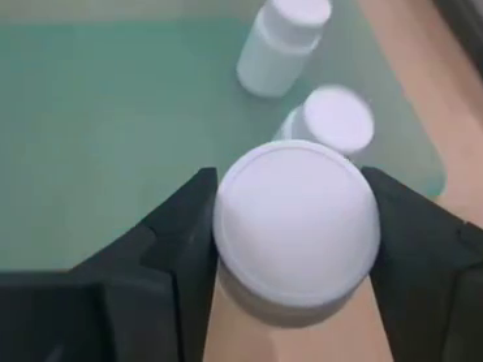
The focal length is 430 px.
> What distance separates the round cap from the camera?
[A] 1.9 cm
[B] 0.9 cm
[C] 4.1 cm
[D] 8.7 cm
[D] 8.7 cm
> Could you tell me whether the round cap would fit into a gap 6.7 cm wide?
[A] Yes
[B] No
[A] Yes
